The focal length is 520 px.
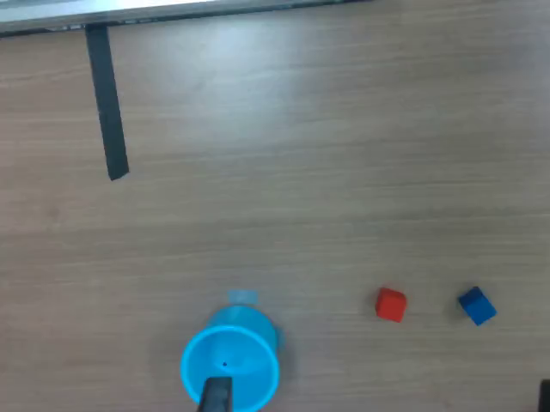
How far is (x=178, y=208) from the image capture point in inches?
22.58

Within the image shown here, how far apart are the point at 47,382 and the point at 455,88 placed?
56.6cm

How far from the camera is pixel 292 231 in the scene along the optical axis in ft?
1.863

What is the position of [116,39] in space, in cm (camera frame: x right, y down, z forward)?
(-16.1, -17.2, 54.1)

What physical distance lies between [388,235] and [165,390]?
317 mm

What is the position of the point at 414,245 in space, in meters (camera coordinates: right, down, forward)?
(0.149, 0.041, 0.560)

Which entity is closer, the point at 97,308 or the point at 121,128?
the point at 121,128

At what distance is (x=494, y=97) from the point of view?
52.1 cm

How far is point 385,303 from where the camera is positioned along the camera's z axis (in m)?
0.549

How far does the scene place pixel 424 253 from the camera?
0.561m

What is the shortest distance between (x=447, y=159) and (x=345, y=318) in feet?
0.667

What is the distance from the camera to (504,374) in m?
0.582

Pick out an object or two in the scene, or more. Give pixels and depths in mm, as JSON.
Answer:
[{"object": "blue cup", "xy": [230, 365], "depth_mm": 600}, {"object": "dark strip", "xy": [107, 101], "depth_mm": 555}, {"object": "worktop", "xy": [344, 171], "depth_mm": 549}, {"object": "red cube", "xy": [390, 304], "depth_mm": 549}, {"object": "blue cube", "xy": [478, 305], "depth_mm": 541}]

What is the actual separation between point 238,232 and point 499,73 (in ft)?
1.011

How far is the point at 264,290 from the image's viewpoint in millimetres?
585

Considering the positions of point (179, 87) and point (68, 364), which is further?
point (68, 364)

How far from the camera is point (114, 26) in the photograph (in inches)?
21.17

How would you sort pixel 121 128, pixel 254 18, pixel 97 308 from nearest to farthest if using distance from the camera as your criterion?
pixel 254 18 < pixel 121 128 < pixel 97 308
